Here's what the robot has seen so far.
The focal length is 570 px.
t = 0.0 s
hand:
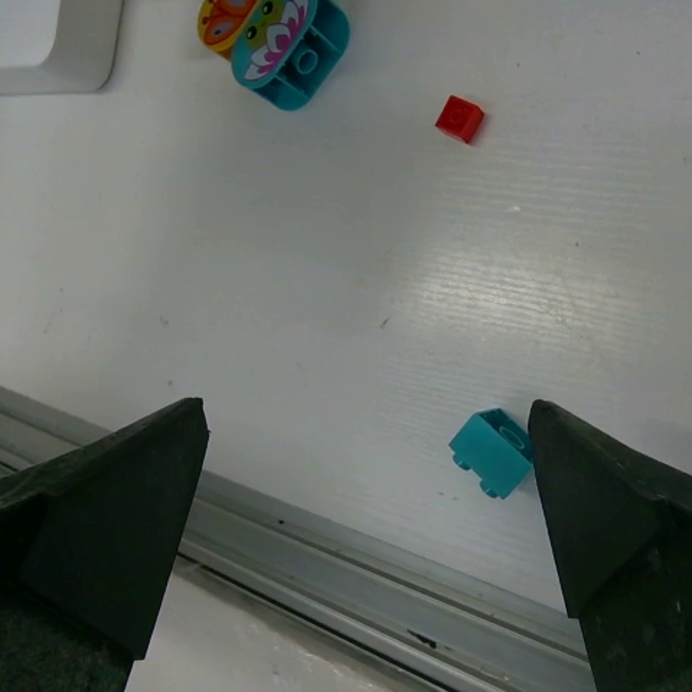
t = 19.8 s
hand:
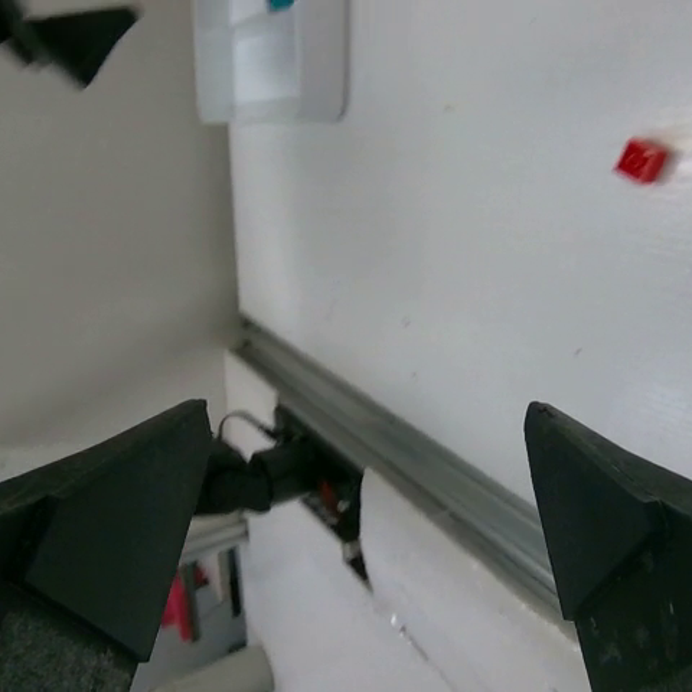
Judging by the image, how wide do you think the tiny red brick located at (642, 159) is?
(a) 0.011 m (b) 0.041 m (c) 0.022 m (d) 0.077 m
(c) 0.022 m
